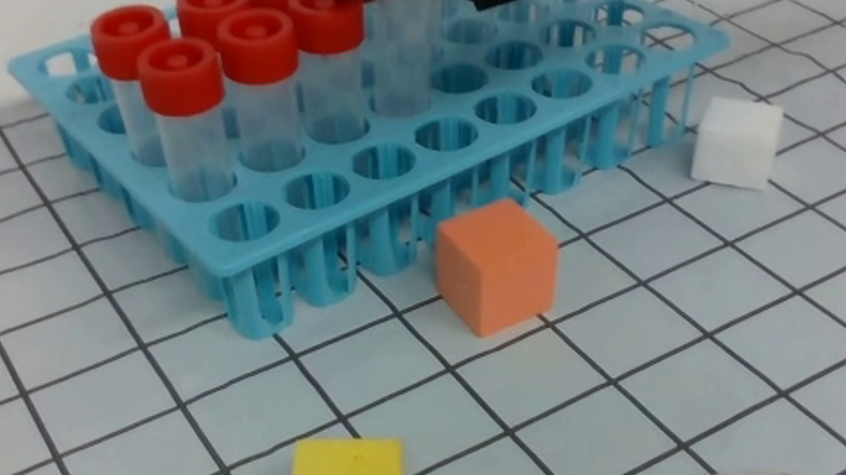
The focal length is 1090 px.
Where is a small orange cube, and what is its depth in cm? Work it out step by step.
Pixel: (495, 253)
Endpoints: (440, 288), (556, 244)
Span in pixels = sqrt((556 - 440)**2 + (288 - 244)**2) = 124 px
Actual span ~ 5.0 cm
Distance from the camera = focal length * actual span / span in pixels = 1090 * 5.0 / 124 = 44.0 cm
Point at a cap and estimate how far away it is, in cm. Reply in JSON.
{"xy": [124, 29], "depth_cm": 40.7}
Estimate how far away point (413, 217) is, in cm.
45.0
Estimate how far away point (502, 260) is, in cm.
40.9
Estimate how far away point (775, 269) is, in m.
0.455
